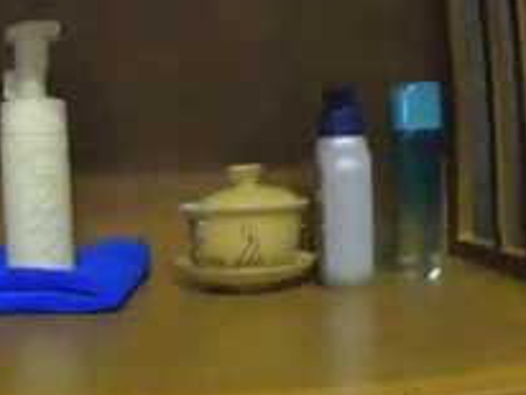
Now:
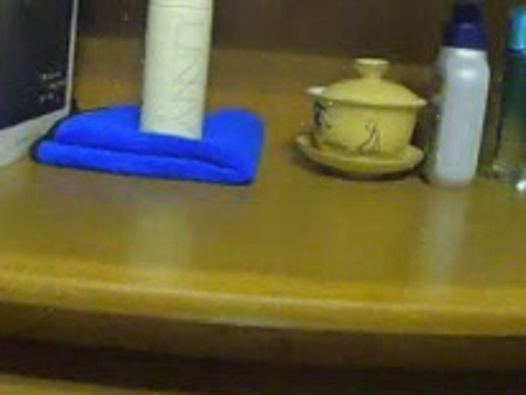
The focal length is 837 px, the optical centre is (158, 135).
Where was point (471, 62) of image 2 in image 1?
[349, 150]
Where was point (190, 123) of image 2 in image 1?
[58, 255]
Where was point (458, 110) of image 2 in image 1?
[342, 203]
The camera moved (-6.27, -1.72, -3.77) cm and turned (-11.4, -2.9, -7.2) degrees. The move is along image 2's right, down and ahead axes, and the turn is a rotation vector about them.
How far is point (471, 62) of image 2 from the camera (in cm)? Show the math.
Match in image 1: (349, 150)
Lens distortion: too large to triangulate
Depth by eye ≈ 53.2 cm
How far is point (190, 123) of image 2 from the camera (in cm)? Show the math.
Match in image 1: (58, 255)
Lens distortion: too large to triangulate
Depth by eye ≈ 57.0 cm
